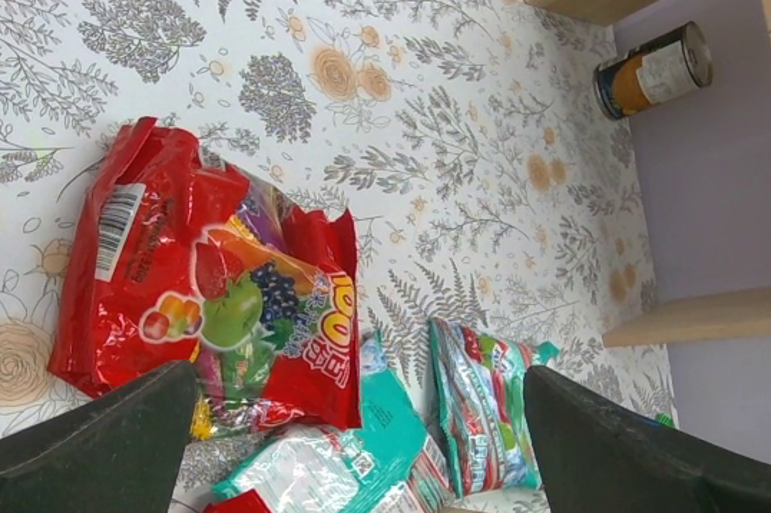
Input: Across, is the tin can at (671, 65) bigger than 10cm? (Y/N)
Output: N
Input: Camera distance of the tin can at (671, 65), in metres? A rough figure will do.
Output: Its depth is about 0.62m.
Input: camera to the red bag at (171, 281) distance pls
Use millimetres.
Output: It's about 253mm away.
